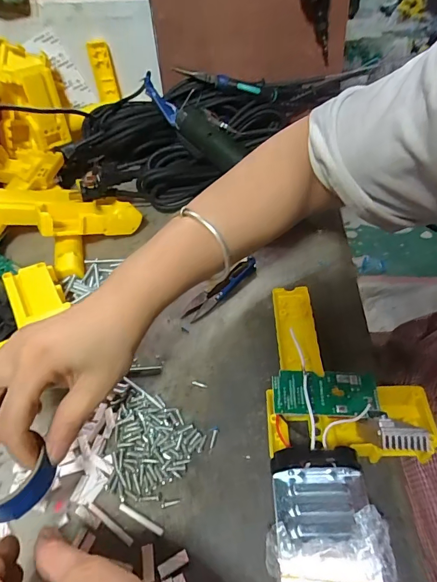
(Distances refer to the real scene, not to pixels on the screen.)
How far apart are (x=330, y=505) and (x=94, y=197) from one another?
430mm

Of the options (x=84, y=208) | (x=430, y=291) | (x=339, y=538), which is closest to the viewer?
(x=339, y=538)

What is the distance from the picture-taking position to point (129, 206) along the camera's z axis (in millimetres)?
503

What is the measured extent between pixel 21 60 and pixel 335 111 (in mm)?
534

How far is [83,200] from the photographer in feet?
1.610

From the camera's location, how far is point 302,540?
0.748ft

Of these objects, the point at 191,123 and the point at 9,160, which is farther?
the point at 9,160

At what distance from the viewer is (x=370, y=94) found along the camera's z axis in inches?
11.52

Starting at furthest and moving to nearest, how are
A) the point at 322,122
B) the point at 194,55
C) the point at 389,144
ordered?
the point at 194,55
the point at 322,122
the point at 389,144

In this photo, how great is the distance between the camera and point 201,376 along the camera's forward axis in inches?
13.58

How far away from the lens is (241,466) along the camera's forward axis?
11.37 inches

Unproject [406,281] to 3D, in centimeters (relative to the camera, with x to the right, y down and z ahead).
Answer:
(70.5, -3.4, 144.8)

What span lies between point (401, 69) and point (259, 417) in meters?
0.282

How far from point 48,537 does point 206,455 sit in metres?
0.116

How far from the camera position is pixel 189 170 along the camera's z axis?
1.718 ft

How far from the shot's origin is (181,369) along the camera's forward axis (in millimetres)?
351

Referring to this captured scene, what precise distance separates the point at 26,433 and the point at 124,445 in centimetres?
9.2

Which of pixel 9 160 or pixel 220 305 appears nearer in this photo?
pixel 220 305

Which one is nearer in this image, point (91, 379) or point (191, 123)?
point (91, 379)

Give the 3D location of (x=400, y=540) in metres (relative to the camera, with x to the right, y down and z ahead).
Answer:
(0.116, 0.159, 0.246)

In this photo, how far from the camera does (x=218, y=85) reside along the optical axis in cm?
57.9

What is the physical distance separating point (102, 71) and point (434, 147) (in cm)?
55.8

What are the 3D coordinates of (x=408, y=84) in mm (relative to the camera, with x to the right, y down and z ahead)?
(130, -142, 264)
